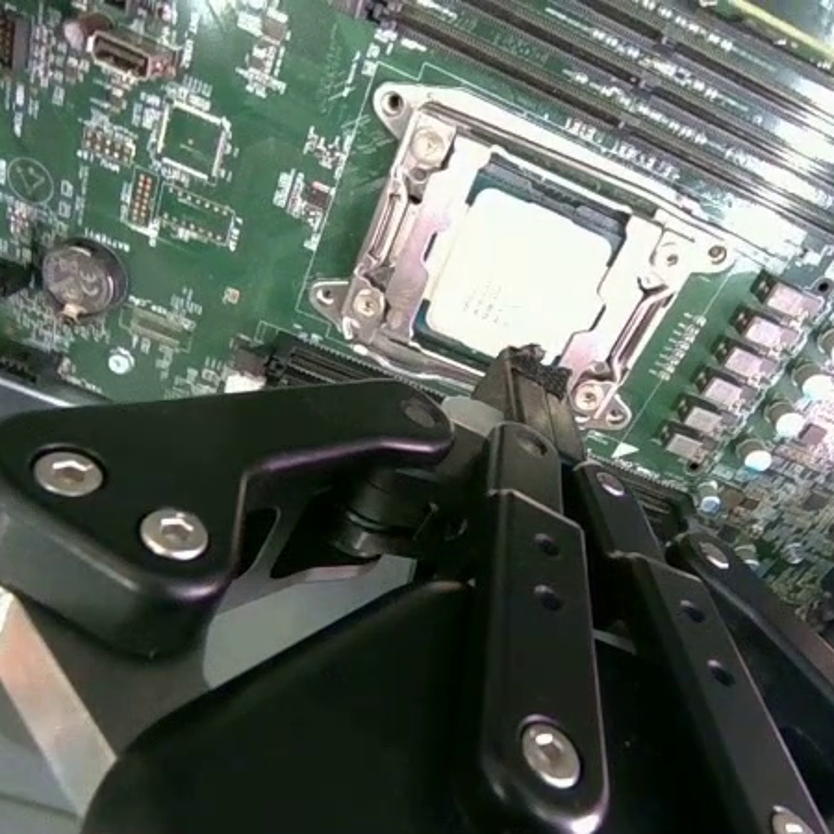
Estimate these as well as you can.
Prompt: teleop here, will the coin battery fit between the pads at 1.9 inches open? (Y/N)
Response: Y

Prompt: I want to know how far the cpu cover located at (380,249) is from the coin battery located at (82,277). Use inches. Answer in a sentence.
Response: The cpu cover and the coin battery sit about 3.4 inches from each other.

